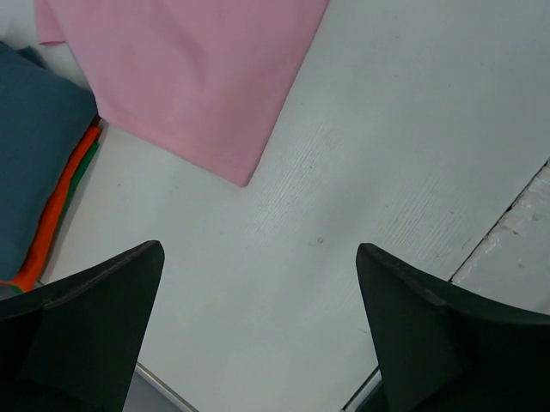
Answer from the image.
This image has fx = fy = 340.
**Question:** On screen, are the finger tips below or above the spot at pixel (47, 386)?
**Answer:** The finger tips appear above the spot at pixel (47, 386) in the picture.

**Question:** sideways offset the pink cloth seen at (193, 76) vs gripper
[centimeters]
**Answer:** About 8.8 cm left, I think.

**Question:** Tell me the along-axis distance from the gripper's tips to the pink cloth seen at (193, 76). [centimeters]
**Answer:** The pink cloth seen at (193, 76): 29.4 cm.

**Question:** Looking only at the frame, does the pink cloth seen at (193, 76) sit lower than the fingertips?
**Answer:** No.

